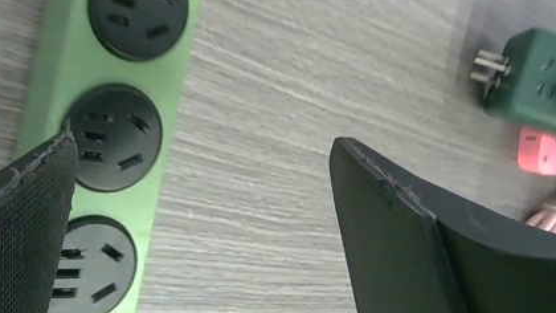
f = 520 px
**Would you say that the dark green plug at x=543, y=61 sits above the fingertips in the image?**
yes

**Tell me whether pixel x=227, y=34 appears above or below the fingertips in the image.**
above

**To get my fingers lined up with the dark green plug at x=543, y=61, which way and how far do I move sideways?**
0.197 m to the right

